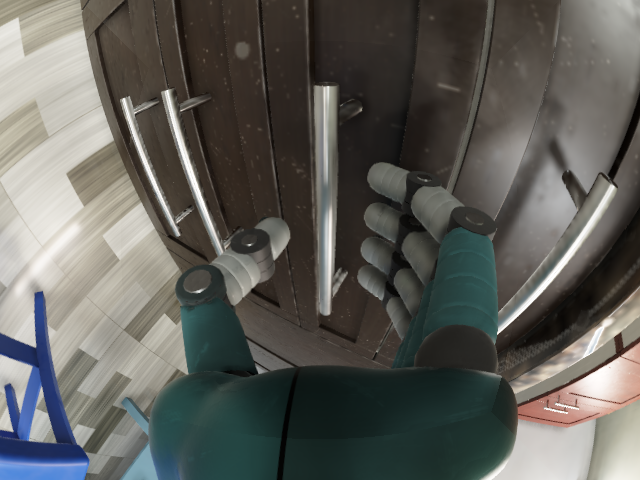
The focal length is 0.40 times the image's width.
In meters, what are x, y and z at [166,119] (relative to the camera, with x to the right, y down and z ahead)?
(-0.176, -0.138, 0.231)

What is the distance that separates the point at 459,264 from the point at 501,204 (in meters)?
0.107

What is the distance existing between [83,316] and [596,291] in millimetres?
960

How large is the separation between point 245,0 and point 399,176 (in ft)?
0.515

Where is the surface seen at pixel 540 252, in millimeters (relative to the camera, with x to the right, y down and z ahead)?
(161, 9, 136)

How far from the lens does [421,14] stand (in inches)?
3.27

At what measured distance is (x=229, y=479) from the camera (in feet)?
0.067

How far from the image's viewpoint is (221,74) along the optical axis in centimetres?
17.0

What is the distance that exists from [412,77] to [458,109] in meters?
0.030

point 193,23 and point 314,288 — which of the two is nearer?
point 193,23

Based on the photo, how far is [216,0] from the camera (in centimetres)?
12.1

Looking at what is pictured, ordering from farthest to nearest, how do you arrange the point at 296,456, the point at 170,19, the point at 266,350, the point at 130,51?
the point at 266,350 > the point at 130,51 > the point at 170,19 > the point at 296,456

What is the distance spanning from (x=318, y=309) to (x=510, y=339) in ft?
0.813

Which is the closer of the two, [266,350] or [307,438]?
[307,438]

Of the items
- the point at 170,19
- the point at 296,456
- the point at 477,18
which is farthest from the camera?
the point at 170,19

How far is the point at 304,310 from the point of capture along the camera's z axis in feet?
1.193

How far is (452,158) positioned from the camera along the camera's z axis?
12.9 centimetres

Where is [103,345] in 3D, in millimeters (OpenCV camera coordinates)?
(-686, 334, 546)

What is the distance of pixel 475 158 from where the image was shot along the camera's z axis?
0.121 metres

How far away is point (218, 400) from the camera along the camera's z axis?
1.38 inches

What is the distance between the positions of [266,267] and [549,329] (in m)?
0.235

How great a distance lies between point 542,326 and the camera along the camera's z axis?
15.9 centimetres

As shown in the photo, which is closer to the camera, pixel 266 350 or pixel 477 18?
pixel 477 18
